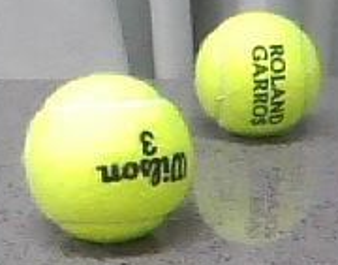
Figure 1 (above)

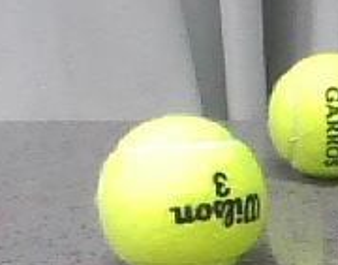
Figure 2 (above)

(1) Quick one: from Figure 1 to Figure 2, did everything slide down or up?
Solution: Down.
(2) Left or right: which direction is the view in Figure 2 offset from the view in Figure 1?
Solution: Left.
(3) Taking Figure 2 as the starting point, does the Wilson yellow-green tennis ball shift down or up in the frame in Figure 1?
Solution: Up.
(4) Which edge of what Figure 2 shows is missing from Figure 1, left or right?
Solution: Left.
